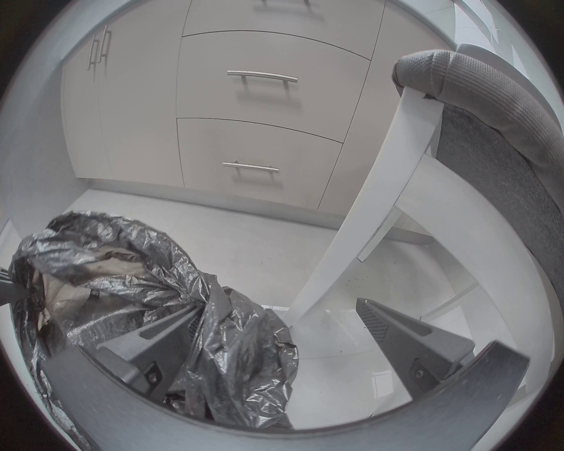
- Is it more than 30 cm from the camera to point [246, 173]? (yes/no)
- yes
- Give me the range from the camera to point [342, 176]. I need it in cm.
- 41.7 cm
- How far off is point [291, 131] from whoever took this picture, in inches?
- 13.4 in
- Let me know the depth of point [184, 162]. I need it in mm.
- 391 mm
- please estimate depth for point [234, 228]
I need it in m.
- 0.520 m
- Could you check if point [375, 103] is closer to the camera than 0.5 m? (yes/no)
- yes
